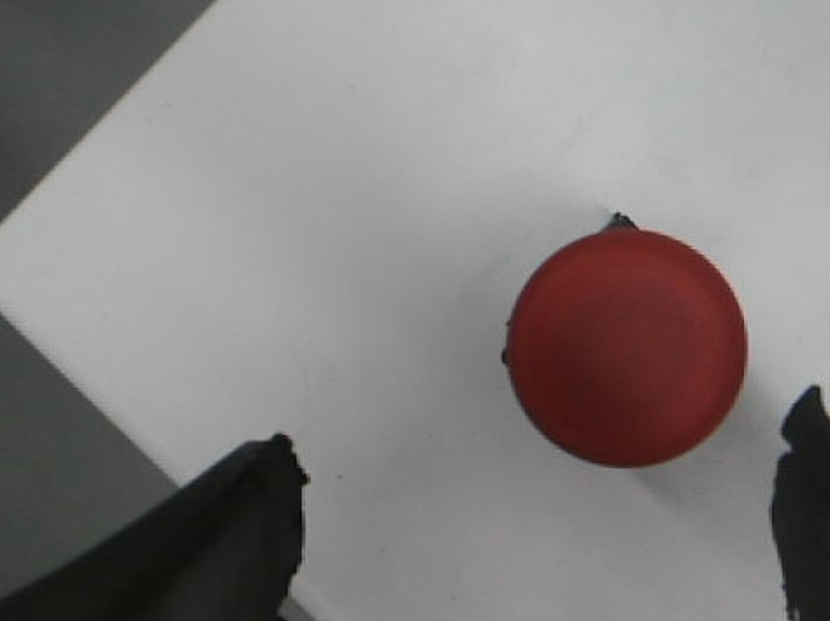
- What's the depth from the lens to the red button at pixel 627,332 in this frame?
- 134 mm
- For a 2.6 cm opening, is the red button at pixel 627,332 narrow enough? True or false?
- false
